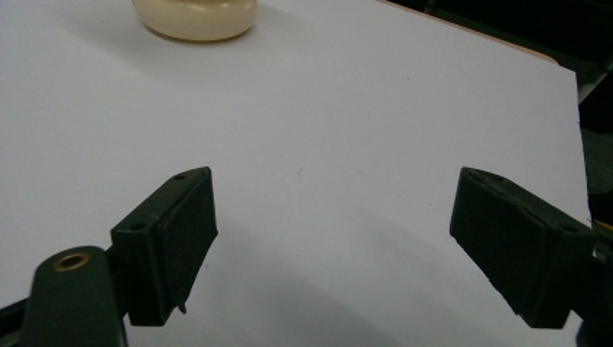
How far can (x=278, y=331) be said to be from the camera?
118 mm

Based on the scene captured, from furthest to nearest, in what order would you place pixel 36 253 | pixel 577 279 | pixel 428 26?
pixel 428 26 > pixel 36 253 > pixel 577 279

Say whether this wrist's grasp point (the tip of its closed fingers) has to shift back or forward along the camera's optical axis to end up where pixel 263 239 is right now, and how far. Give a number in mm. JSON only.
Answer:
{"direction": "forward", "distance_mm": 31}

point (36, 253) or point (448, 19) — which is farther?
point (448, 19)

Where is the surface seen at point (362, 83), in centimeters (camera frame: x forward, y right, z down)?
(24.9, 4.5, -7.2)

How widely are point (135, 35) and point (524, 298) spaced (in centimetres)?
29.5

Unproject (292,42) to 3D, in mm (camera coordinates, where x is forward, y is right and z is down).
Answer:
(281, -11, -118)

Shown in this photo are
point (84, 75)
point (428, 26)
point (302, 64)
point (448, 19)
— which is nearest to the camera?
point (84, 75)

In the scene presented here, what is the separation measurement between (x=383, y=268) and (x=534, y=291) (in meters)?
0.075

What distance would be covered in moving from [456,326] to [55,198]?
185 mm

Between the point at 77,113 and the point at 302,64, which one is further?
the point at 302,64

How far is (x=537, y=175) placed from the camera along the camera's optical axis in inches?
8.02

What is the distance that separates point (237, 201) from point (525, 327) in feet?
0.459

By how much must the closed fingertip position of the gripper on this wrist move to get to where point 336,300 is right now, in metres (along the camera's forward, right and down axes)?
(0.017, 0.004, 0.044)

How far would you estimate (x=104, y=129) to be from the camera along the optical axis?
176 millimetres

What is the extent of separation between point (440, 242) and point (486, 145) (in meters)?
0.101

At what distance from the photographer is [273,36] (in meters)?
0.285

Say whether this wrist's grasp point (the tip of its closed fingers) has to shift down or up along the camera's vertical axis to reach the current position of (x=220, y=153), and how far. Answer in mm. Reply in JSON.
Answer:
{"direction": "up", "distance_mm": 20}

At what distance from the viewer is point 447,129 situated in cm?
22.3

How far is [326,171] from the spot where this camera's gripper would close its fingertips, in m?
0.066

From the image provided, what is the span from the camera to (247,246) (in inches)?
5.49

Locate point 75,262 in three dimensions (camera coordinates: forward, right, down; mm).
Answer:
(65, -48, 18)

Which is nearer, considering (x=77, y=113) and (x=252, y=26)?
(x=77, y=113)

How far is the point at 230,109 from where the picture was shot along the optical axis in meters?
0.203

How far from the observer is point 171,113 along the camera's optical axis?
0.193m

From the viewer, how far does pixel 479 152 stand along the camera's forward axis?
21.0cm

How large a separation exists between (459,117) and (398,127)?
5.7cm
